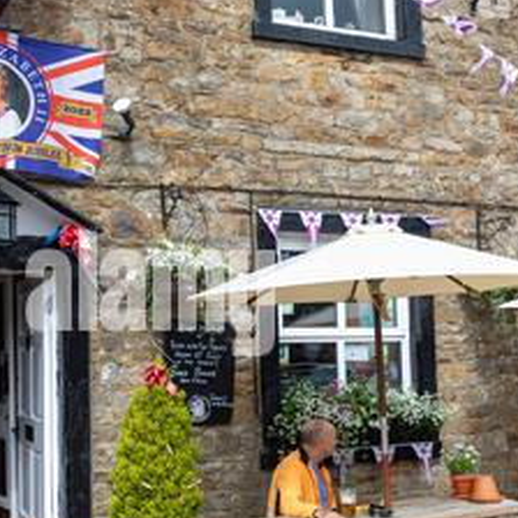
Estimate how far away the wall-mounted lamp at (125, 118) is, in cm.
578.1
